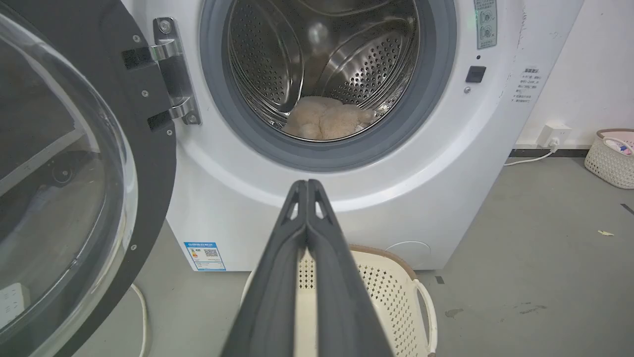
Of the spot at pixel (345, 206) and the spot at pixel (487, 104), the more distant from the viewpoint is the spot at pixel (345, 206).
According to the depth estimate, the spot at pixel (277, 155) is 16.1 inches from the camera.
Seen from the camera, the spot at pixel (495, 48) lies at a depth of 12.1 inches.
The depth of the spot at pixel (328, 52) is 25.8 inches.
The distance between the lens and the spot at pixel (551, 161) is 39.1 inches.
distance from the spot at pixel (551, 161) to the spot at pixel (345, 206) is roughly 43.5 inches
